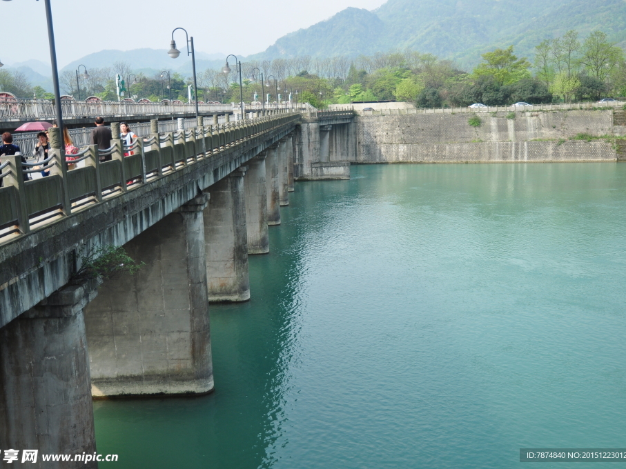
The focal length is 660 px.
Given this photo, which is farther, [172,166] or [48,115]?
[48,115]

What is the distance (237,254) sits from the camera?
27002mm

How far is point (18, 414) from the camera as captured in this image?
11.0m

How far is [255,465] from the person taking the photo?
16.8 m

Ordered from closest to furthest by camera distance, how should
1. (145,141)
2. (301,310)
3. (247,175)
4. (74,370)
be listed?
(74,370) → (145,141) → (301,310) → (247,175)

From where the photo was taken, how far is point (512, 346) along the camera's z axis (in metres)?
23.1

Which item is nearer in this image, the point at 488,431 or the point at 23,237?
the point at 23,237

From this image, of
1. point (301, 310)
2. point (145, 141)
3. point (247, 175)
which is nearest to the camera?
point (145, 141)

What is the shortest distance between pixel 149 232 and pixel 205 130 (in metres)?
5.04

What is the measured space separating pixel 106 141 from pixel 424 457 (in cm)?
1080

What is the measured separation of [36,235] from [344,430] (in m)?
10.7

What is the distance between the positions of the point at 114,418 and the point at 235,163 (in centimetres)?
1179

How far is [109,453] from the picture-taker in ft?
55.7

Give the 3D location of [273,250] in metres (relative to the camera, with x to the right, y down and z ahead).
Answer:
(-2.32, 0.96, 38.83)

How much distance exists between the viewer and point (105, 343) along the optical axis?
1819 centimetres

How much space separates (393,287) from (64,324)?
21.5 metres

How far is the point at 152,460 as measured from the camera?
54.5ft

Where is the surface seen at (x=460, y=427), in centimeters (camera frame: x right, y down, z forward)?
(397, 521, 1769)

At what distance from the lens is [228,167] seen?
25.1 meters

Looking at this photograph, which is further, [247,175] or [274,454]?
[247,175]

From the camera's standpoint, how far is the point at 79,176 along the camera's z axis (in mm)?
11369

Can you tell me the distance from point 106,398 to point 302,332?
338 inches

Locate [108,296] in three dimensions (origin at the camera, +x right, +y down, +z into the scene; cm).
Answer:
(-557, 168, 1797)
